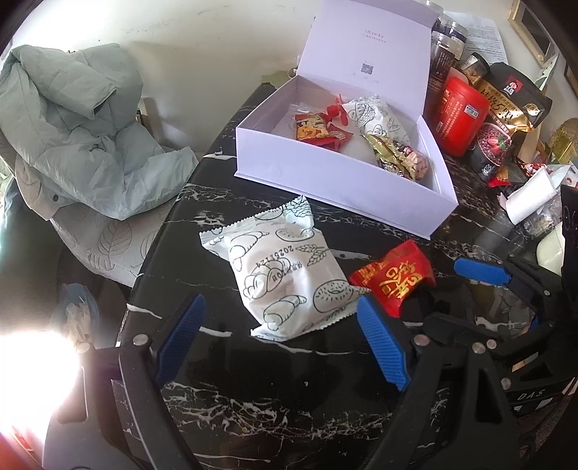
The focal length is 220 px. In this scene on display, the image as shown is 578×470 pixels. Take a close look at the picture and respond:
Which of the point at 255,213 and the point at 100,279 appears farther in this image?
the point at 100,279

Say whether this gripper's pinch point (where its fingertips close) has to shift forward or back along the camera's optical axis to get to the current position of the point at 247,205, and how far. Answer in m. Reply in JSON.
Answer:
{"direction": "forward", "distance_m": 0.078}

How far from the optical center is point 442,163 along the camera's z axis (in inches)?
7.93

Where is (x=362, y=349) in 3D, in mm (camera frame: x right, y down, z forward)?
(60, 89, 143)

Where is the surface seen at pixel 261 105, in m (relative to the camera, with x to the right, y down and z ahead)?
(-0.023, -0.138, 0.215)

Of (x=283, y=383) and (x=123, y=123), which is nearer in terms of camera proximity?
(x=283, y=383)

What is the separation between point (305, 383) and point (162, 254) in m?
0.153

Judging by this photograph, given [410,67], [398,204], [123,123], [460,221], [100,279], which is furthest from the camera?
[100,279]

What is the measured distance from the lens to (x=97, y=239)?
16.96 inches

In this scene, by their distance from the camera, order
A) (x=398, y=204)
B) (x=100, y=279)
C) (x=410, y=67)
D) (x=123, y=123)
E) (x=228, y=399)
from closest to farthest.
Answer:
(x=228, y=399)
(x=398, y=204)
(x=410, y=67)
(x=123, y=123)
(x=100, y=279)

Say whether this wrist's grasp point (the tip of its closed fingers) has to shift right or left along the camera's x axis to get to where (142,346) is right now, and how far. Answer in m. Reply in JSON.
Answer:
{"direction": "left", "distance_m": 0.052}

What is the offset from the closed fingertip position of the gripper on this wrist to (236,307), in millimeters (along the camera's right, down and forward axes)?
(-33, 21, 24)

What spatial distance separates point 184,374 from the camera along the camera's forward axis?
0.121 m

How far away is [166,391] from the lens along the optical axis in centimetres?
11.1

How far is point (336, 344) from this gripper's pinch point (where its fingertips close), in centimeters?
6.4

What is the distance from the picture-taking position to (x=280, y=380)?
12.7 centimetres

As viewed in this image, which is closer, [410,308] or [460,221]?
[410,308]

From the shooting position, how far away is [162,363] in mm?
61

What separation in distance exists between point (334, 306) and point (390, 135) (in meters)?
0.243

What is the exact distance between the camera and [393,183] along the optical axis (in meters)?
0.173

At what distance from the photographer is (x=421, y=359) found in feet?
0.189

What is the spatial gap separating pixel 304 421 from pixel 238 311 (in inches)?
3.76

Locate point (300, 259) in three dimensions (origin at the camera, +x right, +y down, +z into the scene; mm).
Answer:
(11, 17, 133)

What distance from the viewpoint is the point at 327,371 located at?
0.133 meters

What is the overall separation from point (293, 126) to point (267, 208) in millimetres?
154

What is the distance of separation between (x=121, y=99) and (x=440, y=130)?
80.9 centimetres

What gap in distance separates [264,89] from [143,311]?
43.1 centimetres
